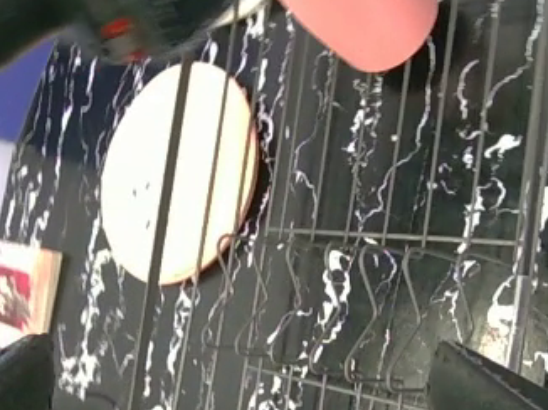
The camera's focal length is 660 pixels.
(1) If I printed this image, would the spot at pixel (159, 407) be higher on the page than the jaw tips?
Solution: No.
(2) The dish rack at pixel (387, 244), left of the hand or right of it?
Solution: That's right.
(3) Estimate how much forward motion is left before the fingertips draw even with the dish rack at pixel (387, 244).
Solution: That'd be 232 mm.
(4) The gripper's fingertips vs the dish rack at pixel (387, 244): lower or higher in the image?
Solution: The gripper's fingertips are lower in the image.
